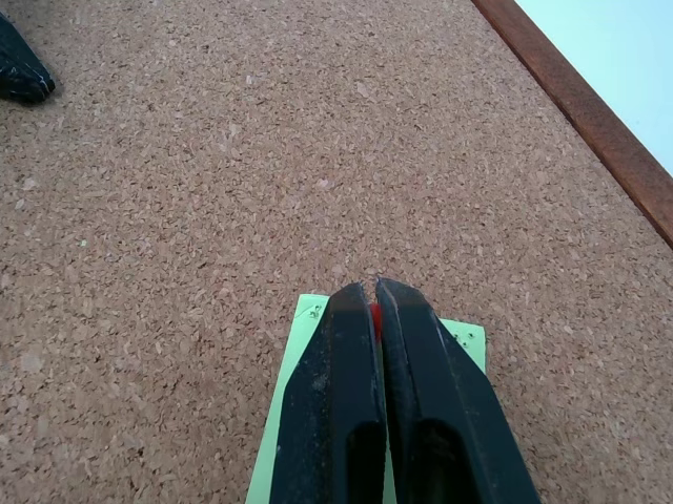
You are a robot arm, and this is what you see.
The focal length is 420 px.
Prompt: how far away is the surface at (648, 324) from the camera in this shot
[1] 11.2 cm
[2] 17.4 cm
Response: [1]

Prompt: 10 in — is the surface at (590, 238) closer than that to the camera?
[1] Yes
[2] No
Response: [1]

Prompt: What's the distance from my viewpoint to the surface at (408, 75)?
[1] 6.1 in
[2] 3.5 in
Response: [1]

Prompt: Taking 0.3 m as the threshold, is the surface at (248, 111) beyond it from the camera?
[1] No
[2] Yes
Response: [1]

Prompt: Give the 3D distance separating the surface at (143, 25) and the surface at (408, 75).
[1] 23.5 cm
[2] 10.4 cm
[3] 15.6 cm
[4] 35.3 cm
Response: [2]

